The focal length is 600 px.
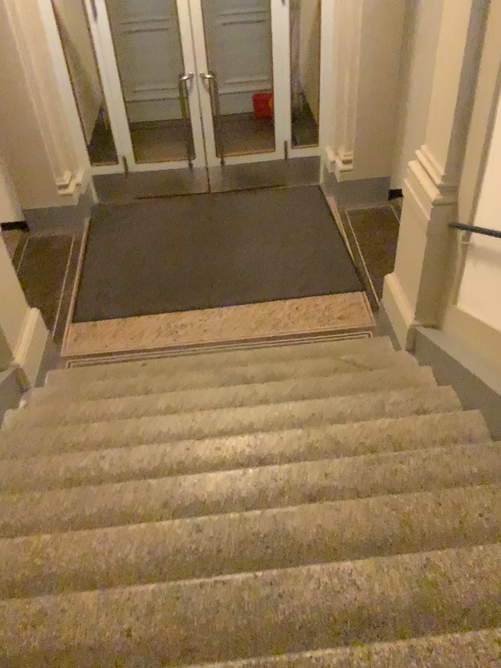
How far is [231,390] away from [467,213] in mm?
1717

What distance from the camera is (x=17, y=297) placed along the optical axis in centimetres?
392

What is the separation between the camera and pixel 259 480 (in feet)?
8.76

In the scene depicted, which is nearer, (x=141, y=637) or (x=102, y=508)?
(x=141, y=637)

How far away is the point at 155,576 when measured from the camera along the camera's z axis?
6.97ft

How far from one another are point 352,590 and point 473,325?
1.90 m

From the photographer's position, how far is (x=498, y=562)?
6.57ft

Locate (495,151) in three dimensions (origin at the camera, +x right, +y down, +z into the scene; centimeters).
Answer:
(121, -90, 295)

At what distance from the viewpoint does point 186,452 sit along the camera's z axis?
3007 millimetres

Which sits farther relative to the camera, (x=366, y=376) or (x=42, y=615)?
(x=366, y=376)

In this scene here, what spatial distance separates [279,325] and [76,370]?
160 cm

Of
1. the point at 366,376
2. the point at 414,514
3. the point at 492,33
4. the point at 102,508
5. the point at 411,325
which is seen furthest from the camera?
the point at 411,325

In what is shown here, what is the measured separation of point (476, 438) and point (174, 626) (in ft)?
5.46

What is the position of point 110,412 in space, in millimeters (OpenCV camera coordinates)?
(-820, 463, 3539)

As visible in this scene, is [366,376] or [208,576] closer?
[208,576]

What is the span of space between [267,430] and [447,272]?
1.44m

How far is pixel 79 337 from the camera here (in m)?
4.85

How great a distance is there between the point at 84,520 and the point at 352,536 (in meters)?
1.09

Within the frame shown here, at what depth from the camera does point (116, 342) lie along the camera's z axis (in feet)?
15.6

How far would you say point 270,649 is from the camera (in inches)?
68.8

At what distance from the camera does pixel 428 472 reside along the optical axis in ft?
8.49

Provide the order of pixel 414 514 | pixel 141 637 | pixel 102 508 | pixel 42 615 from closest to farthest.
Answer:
pixel 141 637 → pixel 42 615 → pixel 414 514 → pixel 102 508

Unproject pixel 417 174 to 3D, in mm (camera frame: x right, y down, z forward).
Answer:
(994, -955, 3583)
